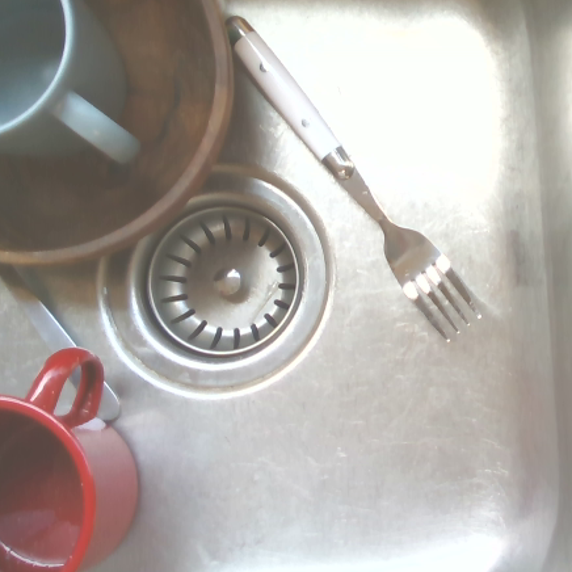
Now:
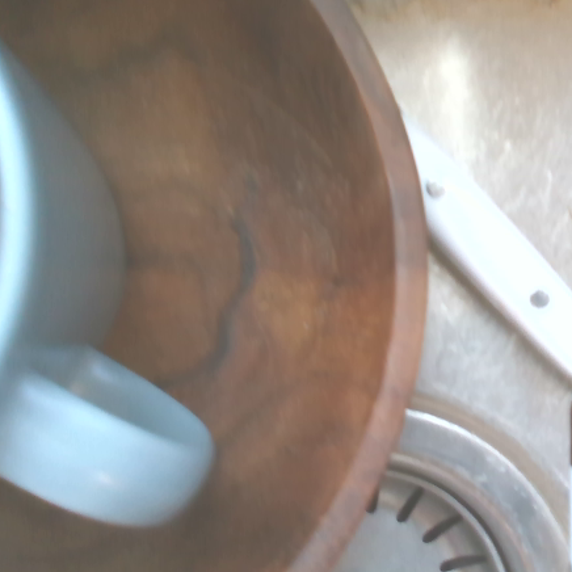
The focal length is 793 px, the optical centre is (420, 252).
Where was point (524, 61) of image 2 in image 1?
[321, 12]
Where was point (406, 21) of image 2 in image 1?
out of view
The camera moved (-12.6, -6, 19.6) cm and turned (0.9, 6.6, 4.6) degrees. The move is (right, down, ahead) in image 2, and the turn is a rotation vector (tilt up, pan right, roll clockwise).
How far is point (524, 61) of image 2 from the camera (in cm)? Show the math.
In image 1: (321, 12)
Lens distortion: small
Without the rotation = (321, 12) rotated by (-0.9, -6.6, -4.6) degrees = (208, 33)
Disparity in x = 208 - 524 = -316 px
Pixels from centre = 208 - 420 = -212 px
Depth = (focal length * move right - pixels from centre * move ahead) / disparity = (793 * (-12.6) - (-212) * 19.6) / (-316) = (-9991.8 - (-4155.2)) / (-316) = -5836.6 / (-316) = 18.5 cm
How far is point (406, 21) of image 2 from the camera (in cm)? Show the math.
In image 1: out of view, so can't triangulate
Depth ≈ 18.2 cm
